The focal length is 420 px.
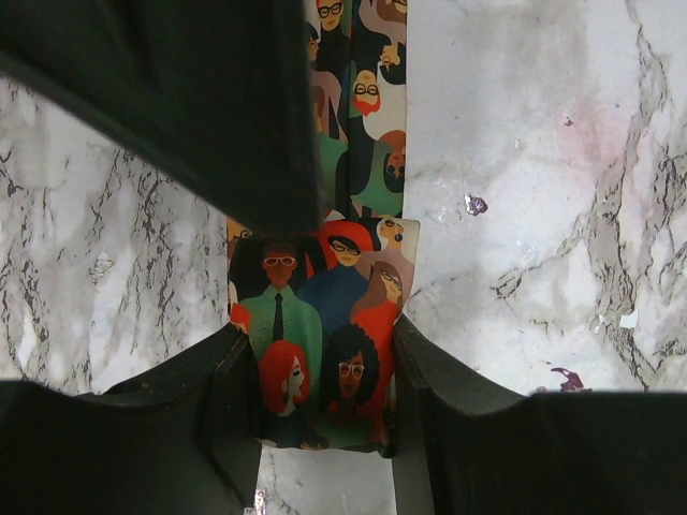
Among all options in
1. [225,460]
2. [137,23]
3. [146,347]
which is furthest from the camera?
[146,347]

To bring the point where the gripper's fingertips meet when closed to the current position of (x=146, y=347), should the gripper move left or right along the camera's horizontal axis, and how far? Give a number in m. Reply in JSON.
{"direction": "left", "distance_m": 0.067}

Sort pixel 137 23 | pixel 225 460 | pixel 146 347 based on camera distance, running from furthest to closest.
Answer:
pixel 146 347 → pixel 225 460 → pixel 137 23

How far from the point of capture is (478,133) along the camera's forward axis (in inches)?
6.34

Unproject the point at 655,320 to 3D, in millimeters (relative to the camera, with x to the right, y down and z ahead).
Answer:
(122, 23, 164)

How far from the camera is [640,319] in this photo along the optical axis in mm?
164

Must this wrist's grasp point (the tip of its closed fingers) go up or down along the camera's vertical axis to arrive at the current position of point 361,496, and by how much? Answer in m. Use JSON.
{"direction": "down", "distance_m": 0.070}

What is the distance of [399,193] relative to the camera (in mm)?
156

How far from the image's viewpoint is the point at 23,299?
15.2 centimetres

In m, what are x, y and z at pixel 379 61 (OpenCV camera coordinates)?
(0.012, -0.074, 0.154)

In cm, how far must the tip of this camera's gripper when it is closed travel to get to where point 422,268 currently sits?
4.0

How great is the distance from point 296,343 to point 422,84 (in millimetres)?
112

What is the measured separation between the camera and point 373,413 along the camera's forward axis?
109mm

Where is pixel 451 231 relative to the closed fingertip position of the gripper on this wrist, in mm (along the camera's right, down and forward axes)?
(46, -31, 11)

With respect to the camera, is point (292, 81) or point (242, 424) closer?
point (292, 81)

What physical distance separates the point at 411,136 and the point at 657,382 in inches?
5.39

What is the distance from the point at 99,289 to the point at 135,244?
0.070 feet

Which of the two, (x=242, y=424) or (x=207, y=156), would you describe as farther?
(x=242, y=424)

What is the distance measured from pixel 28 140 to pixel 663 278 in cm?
24.8

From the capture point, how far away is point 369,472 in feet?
0.518

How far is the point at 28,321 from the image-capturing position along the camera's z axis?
15.2cm

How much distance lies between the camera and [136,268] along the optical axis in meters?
0.154

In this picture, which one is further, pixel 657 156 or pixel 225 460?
pixel 657 156

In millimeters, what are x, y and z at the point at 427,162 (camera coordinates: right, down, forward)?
(31, -38, 160)

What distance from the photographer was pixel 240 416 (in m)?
0.087

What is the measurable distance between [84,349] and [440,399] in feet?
0.466
